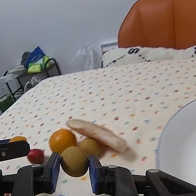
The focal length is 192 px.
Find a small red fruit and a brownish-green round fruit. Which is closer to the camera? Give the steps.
Small red fruit: pixel (35, 156), depth ≈ 25.5 cm
Brownish-green round fruit: pixel (74, 160), depth ≈ 12.7 cm
Comparison: 12.7 < 25.5
Closer: brownish-green round fruit
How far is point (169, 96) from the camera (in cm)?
30.1
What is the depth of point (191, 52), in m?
0.55
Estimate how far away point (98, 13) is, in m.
1.54
